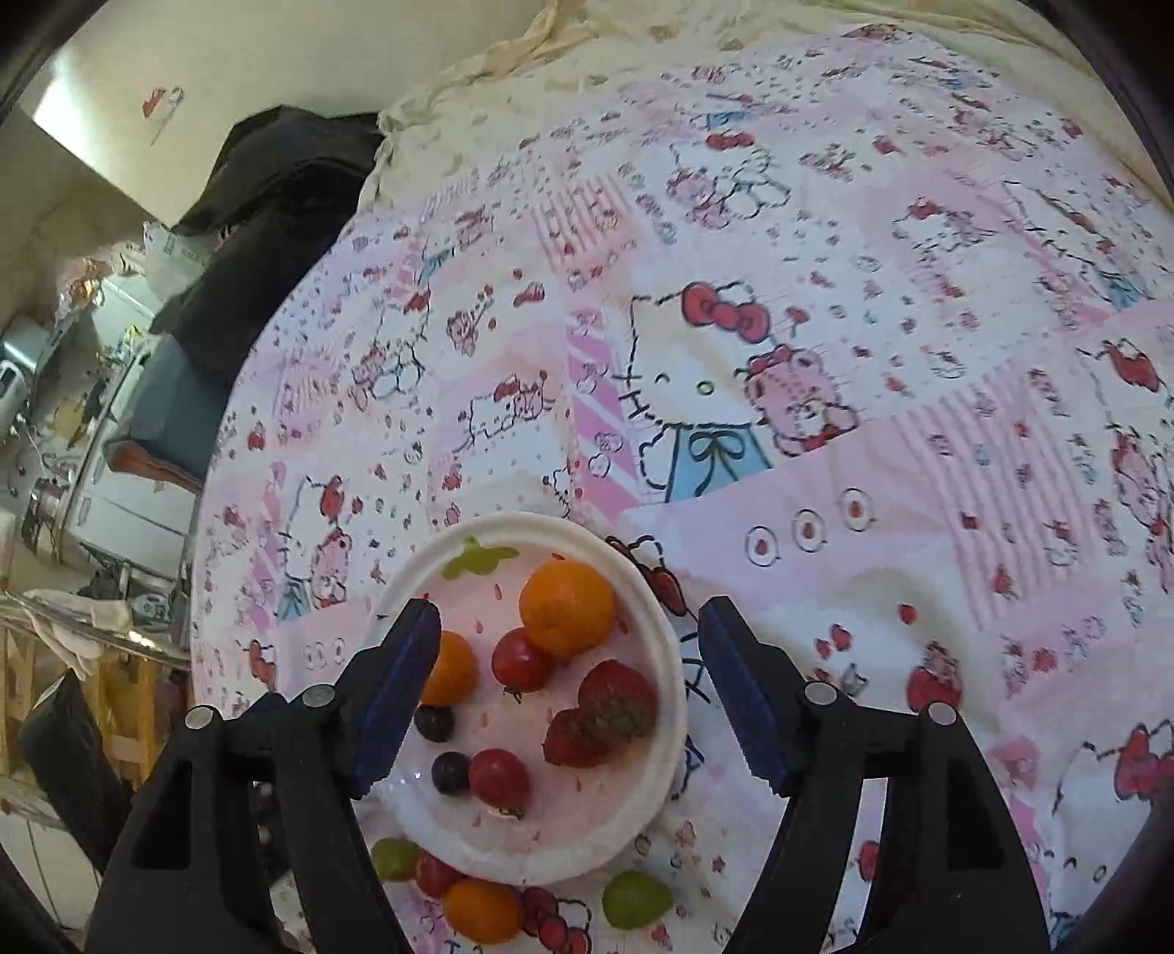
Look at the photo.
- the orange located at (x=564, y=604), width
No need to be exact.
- 4 centimeters
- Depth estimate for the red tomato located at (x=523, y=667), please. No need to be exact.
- 20 centimeters
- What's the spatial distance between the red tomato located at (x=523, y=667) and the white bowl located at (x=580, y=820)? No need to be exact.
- 8 centimeters
